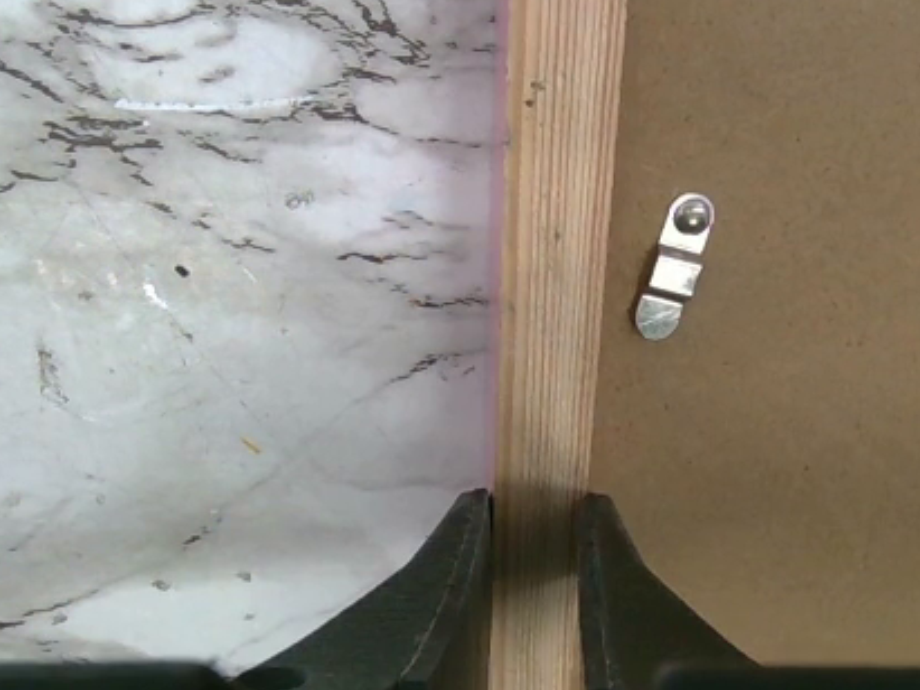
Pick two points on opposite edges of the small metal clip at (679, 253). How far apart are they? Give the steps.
True size ≈ 2.4 cm
Endpoints: (651, 340), (699, 195)
Apparent size = √((699 - 651)² + (340 - 195)²) = 153 px
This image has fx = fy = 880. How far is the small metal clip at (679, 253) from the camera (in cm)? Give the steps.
Depth = focal length · true size / apparent size = 880 · 2.4 / 153 = 13.8 cm
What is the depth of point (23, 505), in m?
0.149
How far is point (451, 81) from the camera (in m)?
0.131
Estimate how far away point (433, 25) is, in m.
0.128
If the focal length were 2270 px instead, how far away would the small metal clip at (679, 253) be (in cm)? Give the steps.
Depth = focal length · true size / apparent size = 2270 · 2.4 / 153 = 35.6 cm
